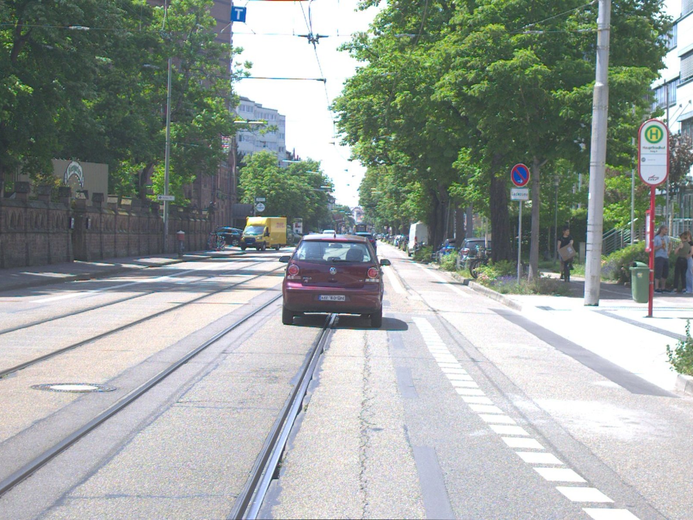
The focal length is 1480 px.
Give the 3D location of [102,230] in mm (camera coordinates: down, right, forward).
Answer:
(-1230, -10179, 61634)

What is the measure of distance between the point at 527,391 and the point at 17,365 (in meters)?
5.47

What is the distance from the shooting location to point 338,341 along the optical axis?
66.4 feet

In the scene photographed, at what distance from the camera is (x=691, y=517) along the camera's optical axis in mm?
8346

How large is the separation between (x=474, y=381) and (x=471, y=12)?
1118 inches

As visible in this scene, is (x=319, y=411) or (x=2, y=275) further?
(x=2, y=275)

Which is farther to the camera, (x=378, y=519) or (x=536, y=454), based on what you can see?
(x=536, y=454)

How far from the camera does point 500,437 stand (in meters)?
11.1

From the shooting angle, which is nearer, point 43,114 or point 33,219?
point 33,219

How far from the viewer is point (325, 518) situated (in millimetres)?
7956

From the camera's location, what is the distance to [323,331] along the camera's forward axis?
22561 mm

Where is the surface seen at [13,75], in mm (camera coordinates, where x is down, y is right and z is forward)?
(-6791, -12345, 54867)

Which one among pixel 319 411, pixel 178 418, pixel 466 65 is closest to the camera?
pixel 178 418

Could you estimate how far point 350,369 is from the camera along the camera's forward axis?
647 inches

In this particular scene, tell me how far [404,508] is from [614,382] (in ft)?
28.5

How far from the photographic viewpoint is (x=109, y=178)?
7401 centimetres

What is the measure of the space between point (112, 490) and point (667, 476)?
370 cm

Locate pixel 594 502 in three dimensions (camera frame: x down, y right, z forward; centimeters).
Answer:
(139, 143, 861)

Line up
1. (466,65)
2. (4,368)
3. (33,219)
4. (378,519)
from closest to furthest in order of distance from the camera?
(378,519) → (4,368) → (466,65) → (33,219)

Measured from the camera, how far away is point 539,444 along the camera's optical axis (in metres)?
11.0

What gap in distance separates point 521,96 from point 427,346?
816 inches

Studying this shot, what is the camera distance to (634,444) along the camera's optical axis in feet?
36.9

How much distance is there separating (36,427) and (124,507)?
3.25 meters
